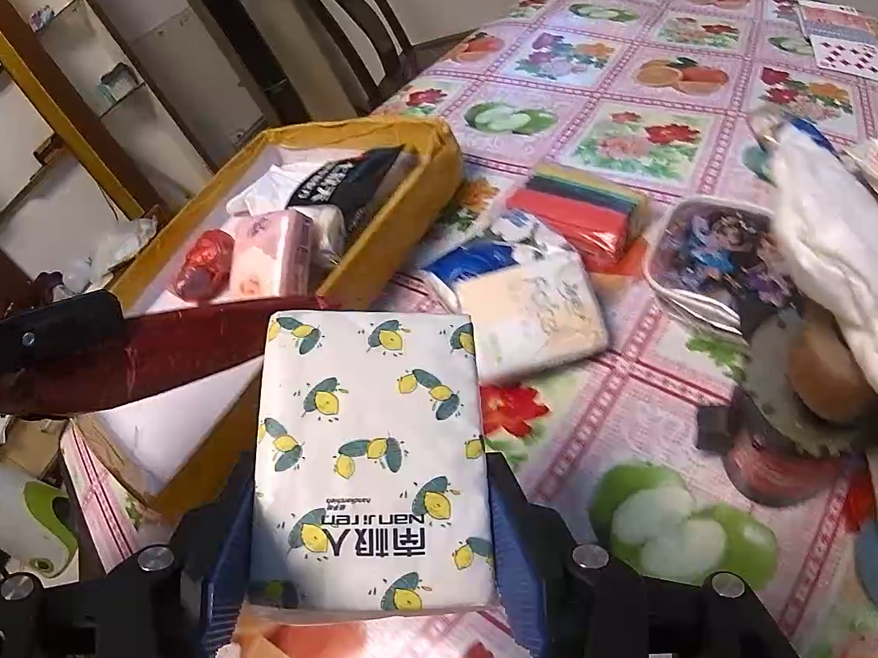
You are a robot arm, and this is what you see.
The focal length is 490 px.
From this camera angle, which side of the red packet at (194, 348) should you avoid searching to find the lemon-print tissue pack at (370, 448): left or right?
left

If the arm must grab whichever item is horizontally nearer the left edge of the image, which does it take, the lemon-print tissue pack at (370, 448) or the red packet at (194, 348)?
the red packet

